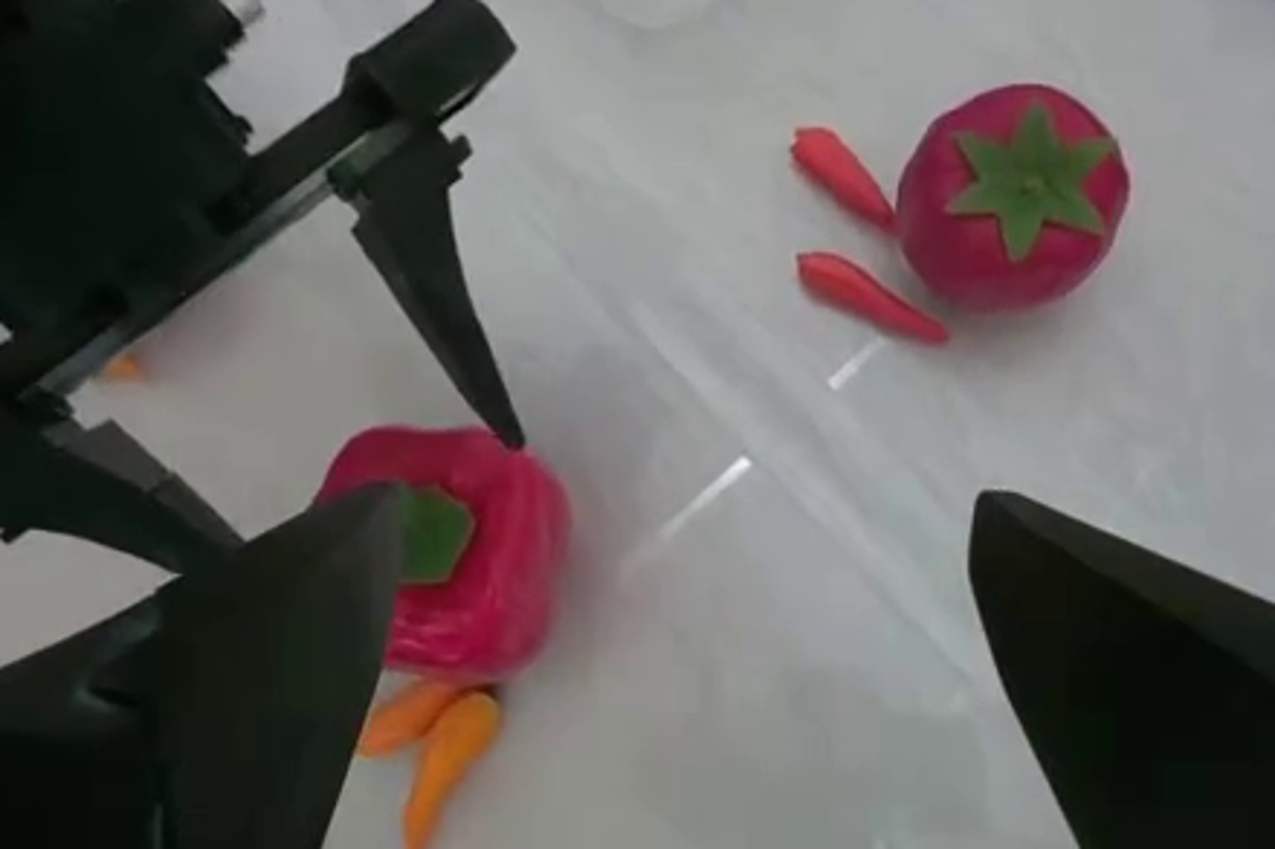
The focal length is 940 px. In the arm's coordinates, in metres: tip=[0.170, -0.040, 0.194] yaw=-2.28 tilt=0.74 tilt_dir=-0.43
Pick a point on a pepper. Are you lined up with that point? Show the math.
Pepper: at (436, 551)
Spot straight below the gripper: (800, 636)
Offset right in the picture ~ -0.090 m
Offset up in the picture ~ 0.018 m
Picture right, in the arm's axes = (cos(yaw), sin(yaw)) = (cos(-2.28), sin(-2.28)) = (-0.651, -0.759)
Picture up, in the arm's axes = (-sin(yaw), cos(yaw)) = (0.759, -0.651)
Move = offset right * picture right + offset up * picture up = -0.090 * (-0.651, -0.759) + 0.018 * (0.759, -0.651) = (0.072, 0.057) m
Target = tip + move = (0.170, -0.040) + (0.072, 0.057) = (0.242, 0.017) m
Length of the move = sqrt(0.072**2 + 0.057**2) = 0.092 m
Lined up (within 0.02 m)? 0.092 >= 0.02, so no
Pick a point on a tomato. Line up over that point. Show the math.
Tomato: at (1009, 198)
Spot straight below the gripper: (800, 636)
Offset right in the picture ~ 0.069 m
Offset up in the picture ~ 0.116 m
Picture right, in the arm's axes = (cos(yaw), sin(yaw)) = (cos(-2.28), sin(-2.28)) = (-0.651, -0.759)
Picture up, in the arm's axes = (-sin(yaw), cos(yaw)) = (0.759, -0.651)
Move = offset right * picture right + offset up * picture up = 0.069 * (-0.651, -0.759) + 0.116 * (0.759, -0.651) = (0.043, -0.128) m
Target = tip + move = (0.170, -0.040) + (0.043, -0.128) = (0.213, -0.168) m
Length of the move = sqrt(0.043**2 + (-0.128)**2) = 0.135 m
Lined up before moving (within 0.02 m)? 0.135 >= 0.02, so no
